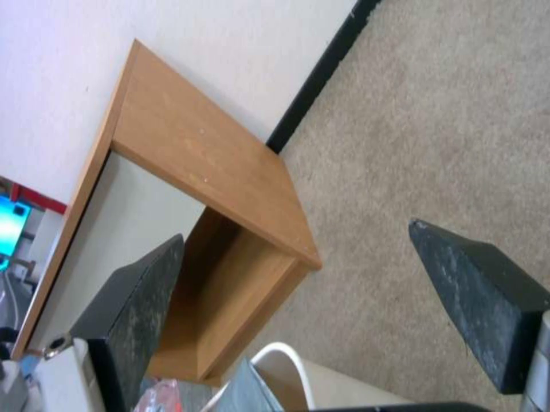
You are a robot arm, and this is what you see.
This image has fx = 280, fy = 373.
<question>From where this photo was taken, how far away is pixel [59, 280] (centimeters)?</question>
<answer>45.0 centimetres</answer>
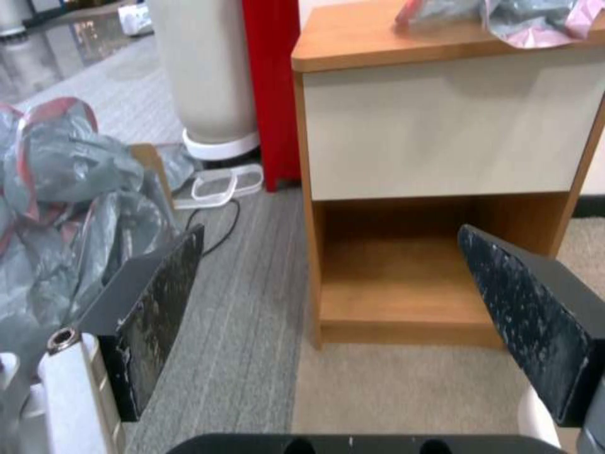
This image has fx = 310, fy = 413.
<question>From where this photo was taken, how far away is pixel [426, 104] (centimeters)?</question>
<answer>39.4 centimetres</answer>
